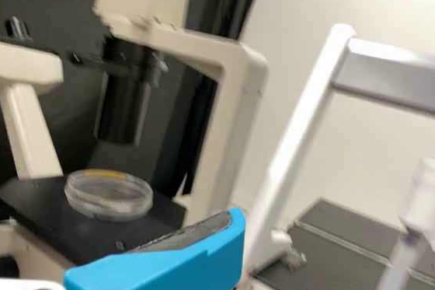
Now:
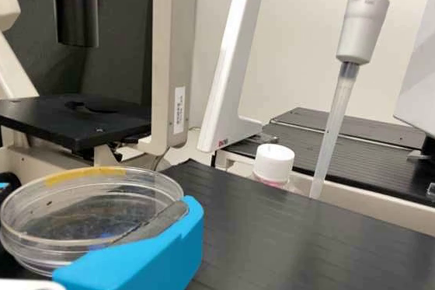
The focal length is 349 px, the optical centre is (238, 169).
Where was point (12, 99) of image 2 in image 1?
[32, 180]
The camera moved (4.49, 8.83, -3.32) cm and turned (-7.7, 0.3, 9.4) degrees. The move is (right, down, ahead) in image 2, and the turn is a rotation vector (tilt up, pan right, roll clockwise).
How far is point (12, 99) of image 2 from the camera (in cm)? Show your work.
Match in image 1: (32, 180)
Lens distortion: small
With the camera's turn undone = (32, 180) rotated by (7.7, -0.3, -9.4) degrees = (31, 167)
Parallax in y = 167 - 99 = 68 px
Pixels from centre = 167 - 169 = -2 px
Depth = (focal length * move down - pixels from centre * move ahead) / parallax = (349 * 8.83 - (-2) * (-3.32)) / 68 = (3081.67 - 6.64) / 68 = 3075.03 / 68 = 45.2 cm
